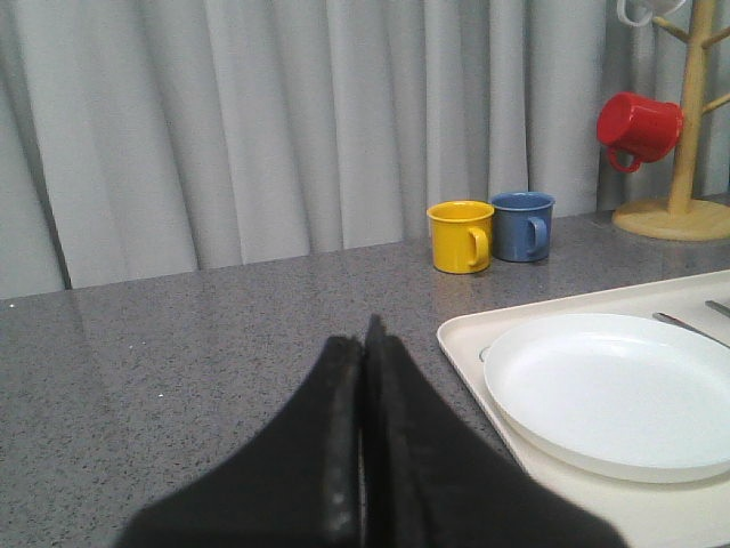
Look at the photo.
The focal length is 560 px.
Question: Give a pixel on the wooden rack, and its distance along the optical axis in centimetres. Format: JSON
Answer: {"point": [687, 137], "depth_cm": 70.4}

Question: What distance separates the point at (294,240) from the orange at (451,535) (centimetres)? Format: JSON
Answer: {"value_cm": null}

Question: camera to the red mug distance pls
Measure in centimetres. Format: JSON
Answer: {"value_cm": 67.4}

